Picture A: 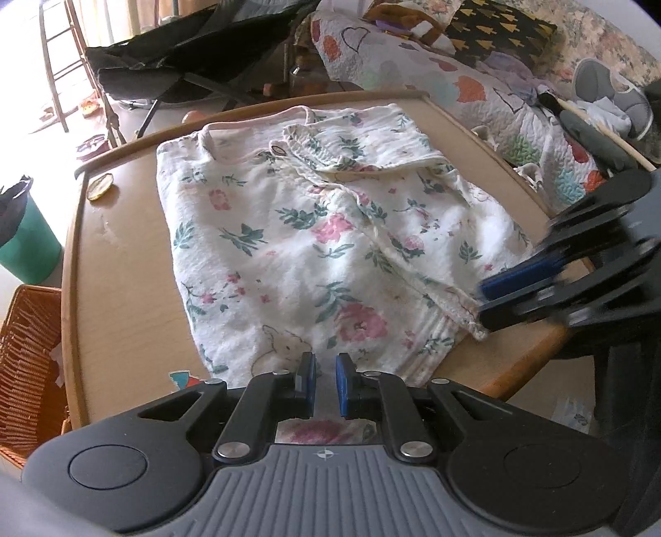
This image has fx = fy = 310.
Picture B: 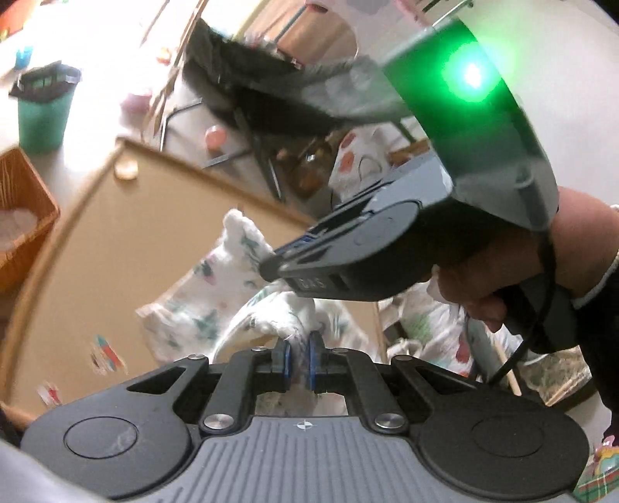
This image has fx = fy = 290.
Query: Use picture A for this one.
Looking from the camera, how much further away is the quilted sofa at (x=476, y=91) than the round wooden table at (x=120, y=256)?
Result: 0.443 m
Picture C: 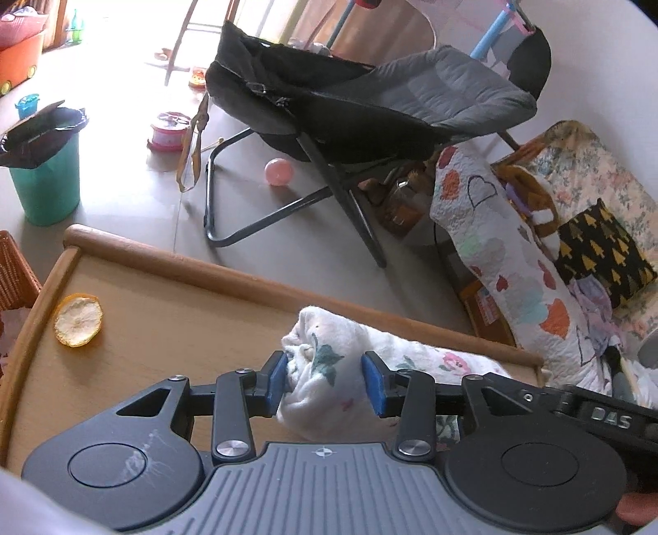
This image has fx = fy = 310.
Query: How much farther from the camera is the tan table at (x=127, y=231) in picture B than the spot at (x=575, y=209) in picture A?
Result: 0.101 m
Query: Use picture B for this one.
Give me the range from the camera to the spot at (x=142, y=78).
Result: 0.954 m
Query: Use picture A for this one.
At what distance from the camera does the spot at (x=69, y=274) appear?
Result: 0.189 m
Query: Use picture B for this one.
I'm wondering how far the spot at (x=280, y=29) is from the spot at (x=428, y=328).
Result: 2.636 m
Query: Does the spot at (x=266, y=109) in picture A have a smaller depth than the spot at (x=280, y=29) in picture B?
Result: yes
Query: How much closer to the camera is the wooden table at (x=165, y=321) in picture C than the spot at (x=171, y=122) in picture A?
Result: 0.880 m
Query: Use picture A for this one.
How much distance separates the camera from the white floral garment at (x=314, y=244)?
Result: 0.201 m
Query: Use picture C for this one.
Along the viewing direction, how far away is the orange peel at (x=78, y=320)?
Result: 0.135 m
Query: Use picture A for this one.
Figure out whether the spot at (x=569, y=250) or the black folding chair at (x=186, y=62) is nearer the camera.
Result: the spot at (x=569, y=250)
